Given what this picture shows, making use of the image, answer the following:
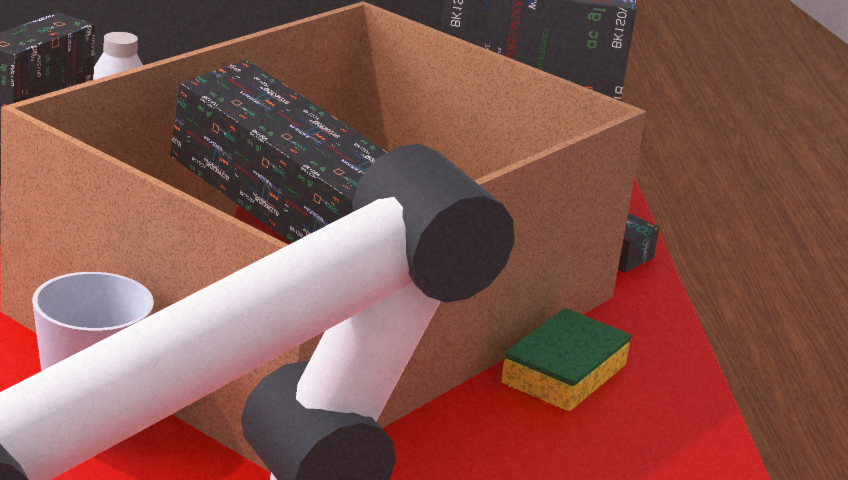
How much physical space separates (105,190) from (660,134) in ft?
9.788

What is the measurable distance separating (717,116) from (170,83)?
117.72 inches

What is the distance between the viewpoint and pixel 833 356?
3241 mm

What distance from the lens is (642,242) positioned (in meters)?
1.522

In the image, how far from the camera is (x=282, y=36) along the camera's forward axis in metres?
1.478

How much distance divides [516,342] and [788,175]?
2707mm

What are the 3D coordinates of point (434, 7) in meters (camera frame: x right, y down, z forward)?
(0.012, -0.259, 1.958)

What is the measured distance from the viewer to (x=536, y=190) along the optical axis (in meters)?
1.309

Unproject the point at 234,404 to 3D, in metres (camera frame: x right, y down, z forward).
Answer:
(-0.129, 0.112, 1.200)

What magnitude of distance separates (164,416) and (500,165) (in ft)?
2.035

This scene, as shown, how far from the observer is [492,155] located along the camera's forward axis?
1507mm

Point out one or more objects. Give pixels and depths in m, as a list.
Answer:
- sponge (565,359): 1.319 m

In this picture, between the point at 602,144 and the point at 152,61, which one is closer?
the point at 602,144

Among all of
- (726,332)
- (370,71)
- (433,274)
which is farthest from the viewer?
(726,332)

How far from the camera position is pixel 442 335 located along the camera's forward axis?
127.9 cm

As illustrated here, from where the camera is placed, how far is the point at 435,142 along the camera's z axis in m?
1.544

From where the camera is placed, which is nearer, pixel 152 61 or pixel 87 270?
pixel 87 270

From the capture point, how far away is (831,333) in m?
3.319
